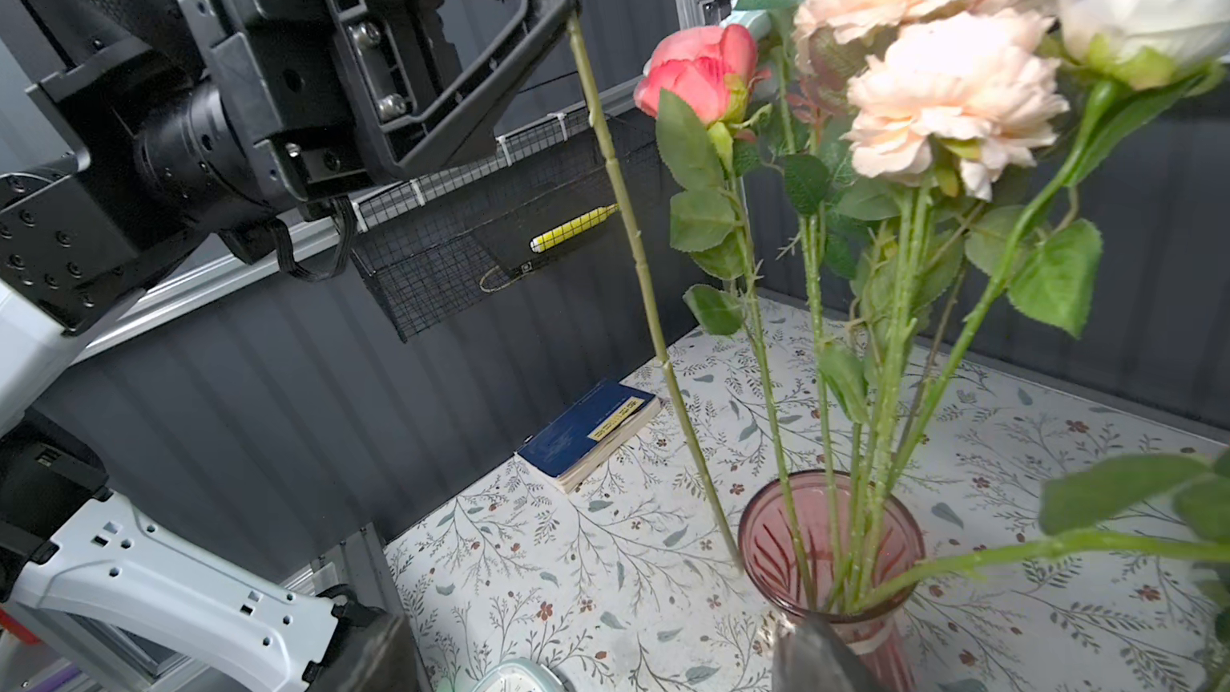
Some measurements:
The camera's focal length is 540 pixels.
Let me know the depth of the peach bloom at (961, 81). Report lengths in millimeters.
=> Around 201 mm.
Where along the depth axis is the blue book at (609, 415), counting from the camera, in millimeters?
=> Estimated at 786 mm.
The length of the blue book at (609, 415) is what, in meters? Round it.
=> Estimated 0.18 m.
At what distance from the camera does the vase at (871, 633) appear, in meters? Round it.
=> I'd estimate 0.30 m.
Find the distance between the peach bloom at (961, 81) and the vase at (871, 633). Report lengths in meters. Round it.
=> It comes to 0.26 m.
